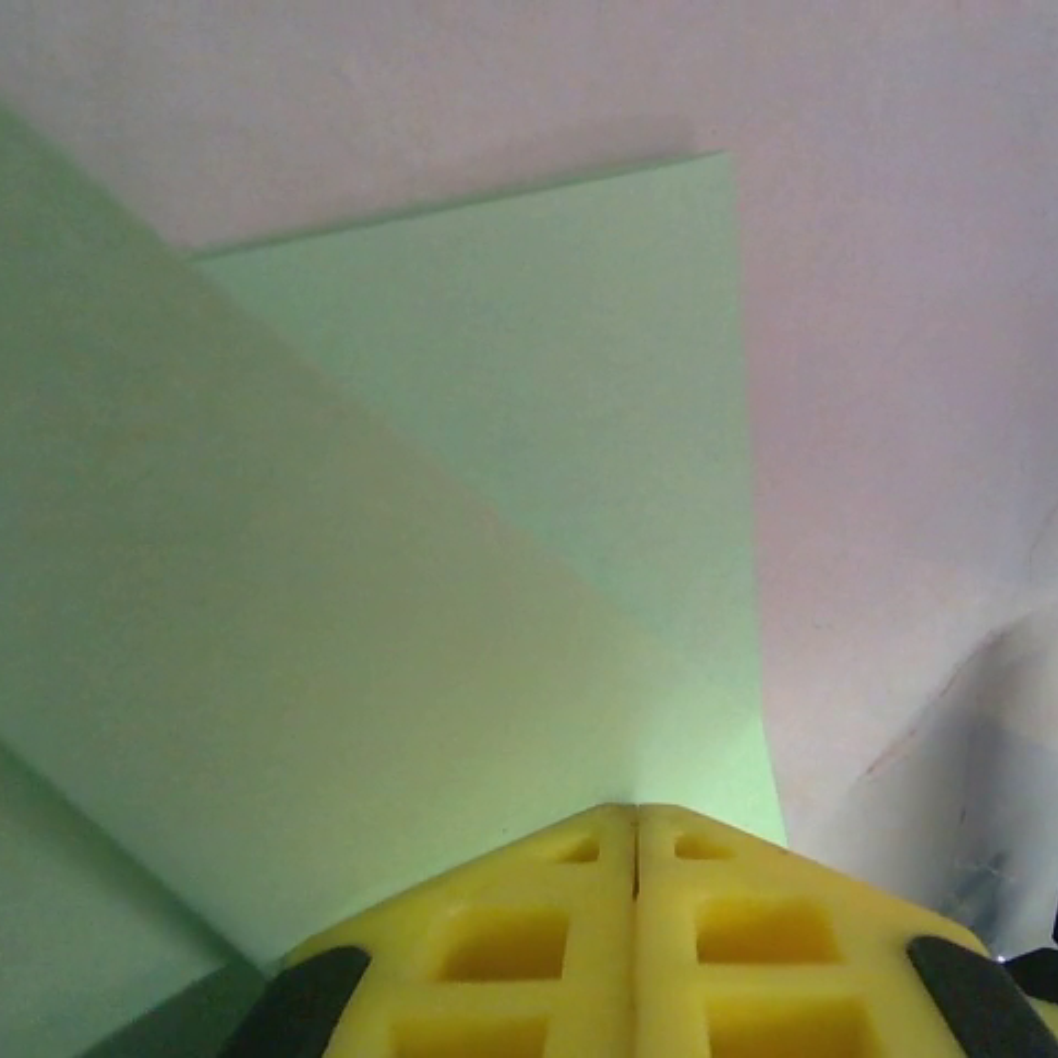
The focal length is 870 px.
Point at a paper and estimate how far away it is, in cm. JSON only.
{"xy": [232, 611], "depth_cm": 6.0}
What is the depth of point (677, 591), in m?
0.092
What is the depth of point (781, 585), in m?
0.105
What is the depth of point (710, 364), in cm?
8.7
